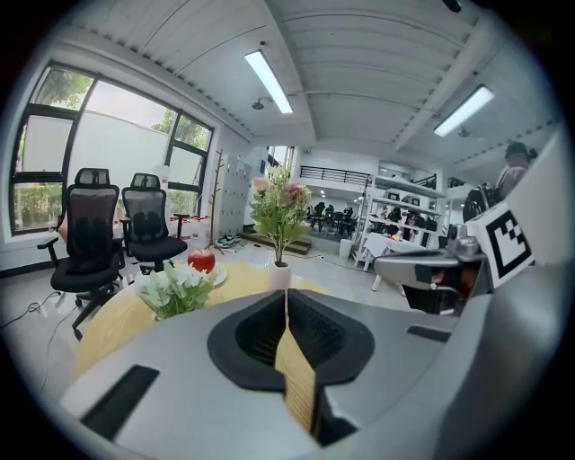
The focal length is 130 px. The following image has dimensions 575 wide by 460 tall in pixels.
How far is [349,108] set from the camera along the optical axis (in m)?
1.76

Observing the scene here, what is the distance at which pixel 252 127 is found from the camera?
2935mm

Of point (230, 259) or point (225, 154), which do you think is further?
point (225, 154)

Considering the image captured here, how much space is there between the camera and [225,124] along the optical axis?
2.49 m

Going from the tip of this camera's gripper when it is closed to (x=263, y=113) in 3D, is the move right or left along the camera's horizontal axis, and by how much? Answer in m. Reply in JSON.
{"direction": "left", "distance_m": 0.471}

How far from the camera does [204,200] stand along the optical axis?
8.819ft

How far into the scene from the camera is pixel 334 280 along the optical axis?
1.85 meters

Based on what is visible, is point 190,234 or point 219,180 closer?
point 190,234

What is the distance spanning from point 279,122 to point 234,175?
1.58 metres

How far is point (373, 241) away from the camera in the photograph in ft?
6.47

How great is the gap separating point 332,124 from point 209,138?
2689 millimetres

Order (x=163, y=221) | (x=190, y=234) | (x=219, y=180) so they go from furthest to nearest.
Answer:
(x=219, y=180), (x=190, y=234), (x=163, y=221)

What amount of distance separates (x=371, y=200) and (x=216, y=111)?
351.5 cm

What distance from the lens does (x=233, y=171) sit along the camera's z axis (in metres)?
2.65

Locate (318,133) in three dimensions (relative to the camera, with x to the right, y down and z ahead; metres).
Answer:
(0.780, -2.210, 2.829)

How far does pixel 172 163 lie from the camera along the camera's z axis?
1.98 m

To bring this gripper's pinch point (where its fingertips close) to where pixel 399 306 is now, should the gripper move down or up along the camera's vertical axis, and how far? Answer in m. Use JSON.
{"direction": "down", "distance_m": 0.978}

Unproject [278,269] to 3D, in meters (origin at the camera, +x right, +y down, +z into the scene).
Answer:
(-0.015, 0.085, 0.253)

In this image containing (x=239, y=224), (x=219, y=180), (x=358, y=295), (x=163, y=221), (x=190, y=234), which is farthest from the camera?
(x=239, y=224)

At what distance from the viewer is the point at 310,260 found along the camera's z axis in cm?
246.2

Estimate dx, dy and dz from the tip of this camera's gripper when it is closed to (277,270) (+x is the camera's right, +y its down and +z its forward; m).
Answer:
(-0.025, 0.034, 0.145)

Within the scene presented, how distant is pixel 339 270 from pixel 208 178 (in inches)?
124.99

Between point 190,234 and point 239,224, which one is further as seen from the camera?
point 239,224

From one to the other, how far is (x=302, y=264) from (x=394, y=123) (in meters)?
3.12

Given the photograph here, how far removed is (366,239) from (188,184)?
3.76m

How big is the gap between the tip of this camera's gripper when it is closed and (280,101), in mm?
2384

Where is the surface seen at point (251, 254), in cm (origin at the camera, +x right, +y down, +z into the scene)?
(-62.1, 51.9, 235.0)
